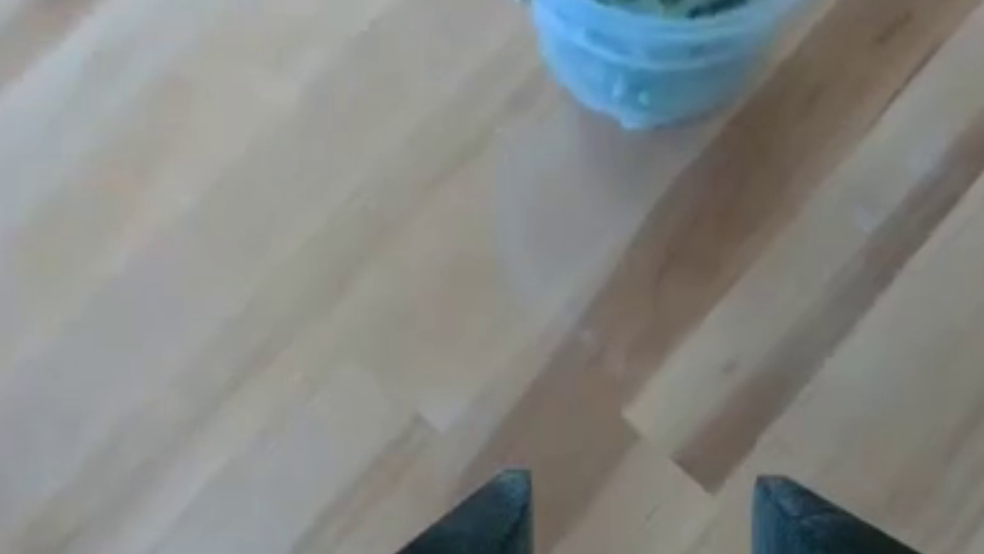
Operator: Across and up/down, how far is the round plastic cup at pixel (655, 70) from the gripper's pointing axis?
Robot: right: 1.3cm, up: 5.7cm
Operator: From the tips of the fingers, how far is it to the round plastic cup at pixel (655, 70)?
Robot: 18.3cm
